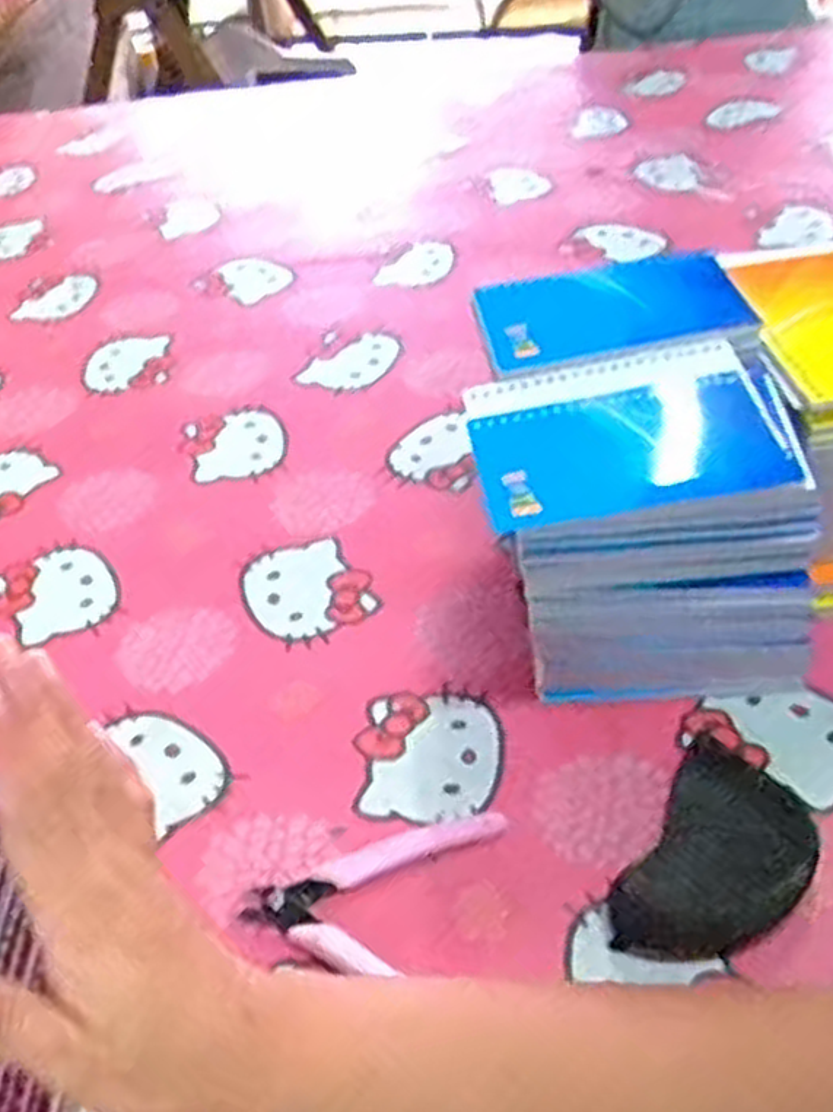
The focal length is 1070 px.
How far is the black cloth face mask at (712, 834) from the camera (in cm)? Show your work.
Edges: (740, 753), (631, 955)
Real size ~ 10.1 cm
Apparent size = sqrt((740 - 631)**2 + (955 - 753)**2) = 230 px
Distance = focal length * real size / apparent size = 1070 * 10.1 / 230 = 47.0 cm
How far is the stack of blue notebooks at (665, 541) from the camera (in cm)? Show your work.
Edges: (658, 348), (656, 698)
Real size ~ 17.5 cm
Apparent size = sqrt((658 - 656)**2 + (698 - 348)**2) = 350 px
Distance = focal length * real size / apparent size = 1070 * 17.5 / 350 = 53.5 cm
